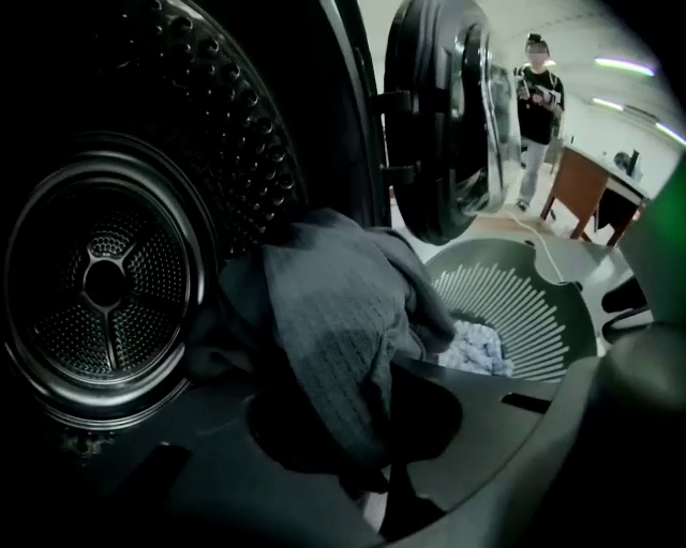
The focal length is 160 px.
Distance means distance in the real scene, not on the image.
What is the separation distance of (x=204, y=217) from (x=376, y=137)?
444mm

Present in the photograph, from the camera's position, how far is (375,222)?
0.161 metres

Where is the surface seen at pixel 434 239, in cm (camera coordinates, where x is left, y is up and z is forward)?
(-14.3, 5.7, 24.1)

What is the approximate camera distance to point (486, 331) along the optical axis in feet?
1.134

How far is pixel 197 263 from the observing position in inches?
12.85

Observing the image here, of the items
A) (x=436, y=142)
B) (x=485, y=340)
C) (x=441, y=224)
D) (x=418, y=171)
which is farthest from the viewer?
(x=485, y=340)

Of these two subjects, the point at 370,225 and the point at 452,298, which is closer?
the point at 370,225

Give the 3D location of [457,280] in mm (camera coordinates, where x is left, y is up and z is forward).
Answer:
(-239, -15, 312)

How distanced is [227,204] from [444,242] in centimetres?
46.3

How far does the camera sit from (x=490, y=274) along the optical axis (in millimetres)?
278

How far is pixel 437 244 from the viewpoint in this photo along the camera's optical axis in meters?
0.268

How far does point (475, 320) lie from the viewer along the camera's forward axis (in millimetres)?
388

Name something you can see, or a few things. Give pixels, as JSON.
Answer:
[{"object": "grey garment", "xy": [333, 321]}]

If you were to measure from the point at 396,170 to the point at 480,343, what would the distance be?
0.469 m

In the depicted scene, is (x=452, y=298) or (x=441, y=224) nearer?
(x=441, y=224)

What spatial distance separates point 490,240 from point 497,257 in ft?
0.168

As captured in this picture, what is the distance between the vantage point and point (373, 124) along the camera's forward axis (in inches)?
4.15

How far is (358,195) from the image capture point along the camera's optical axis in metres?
0.141
